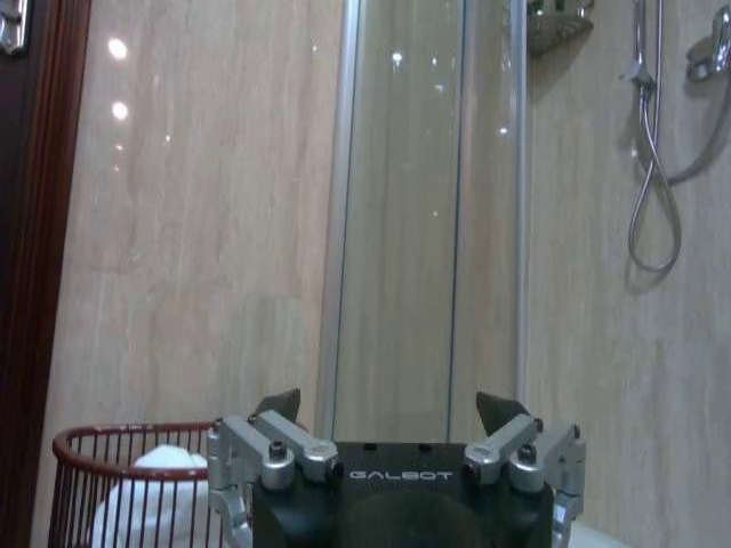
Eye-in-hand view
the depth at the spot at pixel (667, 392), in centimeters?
97.1
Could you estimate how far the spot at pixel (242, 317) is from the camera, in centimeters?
75.0
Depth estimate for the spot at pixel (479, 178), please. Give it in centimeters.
57.3
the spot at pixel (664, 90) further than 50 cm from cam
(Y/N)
Y
